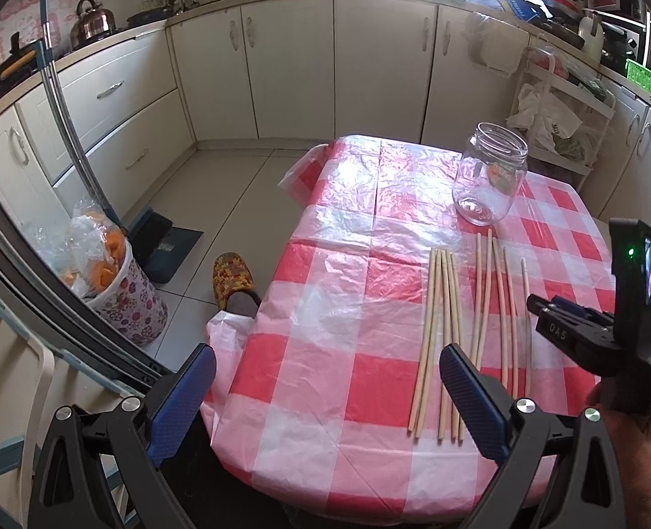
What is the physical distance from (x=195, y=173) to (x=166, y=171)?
152 mm

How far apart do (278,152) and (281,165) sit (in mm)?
117

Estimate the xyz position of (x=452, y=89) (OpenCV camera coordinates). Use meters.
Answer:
(0.487, -0.676, 0.835)

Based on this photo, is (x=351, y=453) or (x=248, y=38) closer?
(x=351, y=453)

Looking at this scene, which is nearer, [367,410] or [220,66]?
[367,410]

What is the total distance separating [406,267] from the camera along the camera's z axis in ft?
0.911

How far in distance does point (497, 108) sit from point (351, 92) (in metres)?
0.599

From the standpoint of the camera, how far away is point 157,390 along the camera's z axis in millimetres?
75

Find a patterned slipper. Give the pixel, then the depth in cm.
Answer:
(232, 282), 65.3 cm

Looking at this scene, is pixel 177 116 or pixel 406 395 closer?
pixel 406 395

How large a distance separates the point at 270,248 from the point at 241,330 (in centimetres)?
60.0

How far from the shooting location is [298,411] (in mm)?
186

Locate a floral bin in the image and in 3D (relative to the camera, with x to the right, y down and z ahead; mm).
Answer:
(125, 295), at (-474, 71, 532)

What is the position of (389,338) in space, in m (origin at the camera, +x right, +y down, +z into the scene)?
(0.055, 0.063, 0.228)

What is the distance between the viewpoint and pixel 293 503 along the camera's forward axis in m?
0.150

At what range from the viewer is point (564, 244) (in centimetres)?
29.8

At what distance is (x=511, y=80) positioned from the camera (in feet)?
2.280

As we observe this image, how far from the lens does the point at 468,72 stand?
29.60 inches

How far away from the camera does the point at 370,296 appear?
0.254 metres
